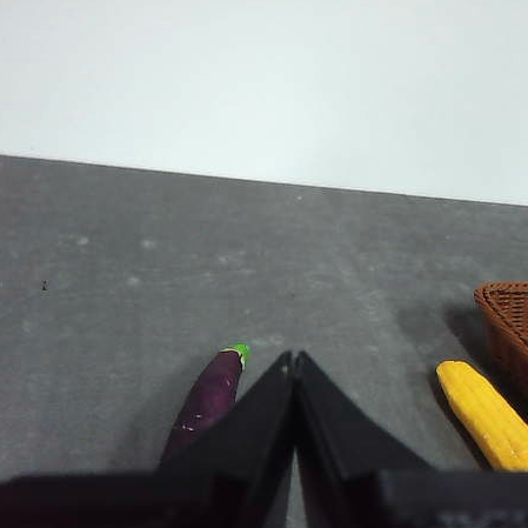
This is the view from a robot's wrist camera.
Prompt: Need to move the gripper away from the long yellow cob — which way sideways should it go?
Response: left

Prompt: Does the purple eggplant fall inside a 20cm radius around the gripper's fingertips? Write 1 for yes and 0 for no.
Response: 0

